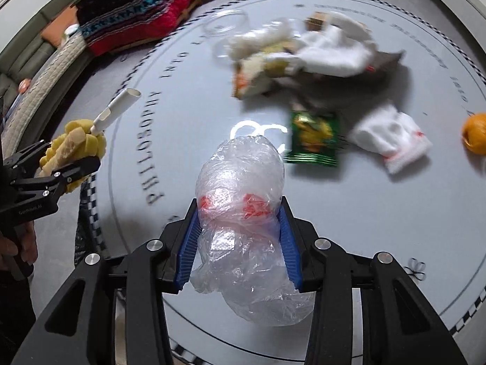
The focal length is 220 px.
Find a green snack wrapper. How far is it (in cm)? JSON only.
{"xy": [315, 138], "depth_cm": 19.5}
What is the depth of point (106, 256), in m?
0.218
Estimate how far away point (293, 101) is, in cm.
21.5
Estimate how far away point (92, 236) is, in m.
0.237
